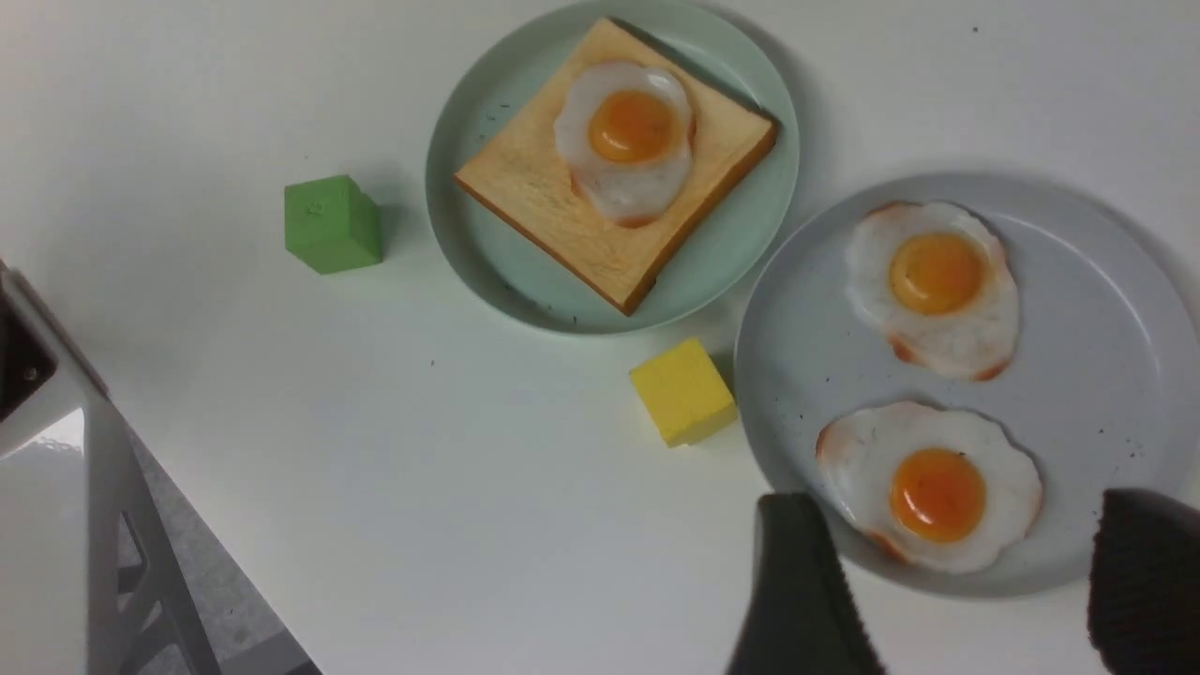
(1) Ignore everything else; how wide is the green cube @ [331, 214]? Answer in a sentence.
Solution: The green cube @ [331, 214] is roughly 4.6 cm across.
(2) Can you tell how far the mint-green plate @ [510, 273] is from the camera? Answer in a sentence.
Solution: The depth of the mint-green plate @ [510, 273] is 43.3 cm.
(3) What gripper opening do I need for the yellow cube @ [681, 387]? Answer in a sentence.
Solution: Measured across, the yellow cube @ [681, 387] comes to 3.4 cm.
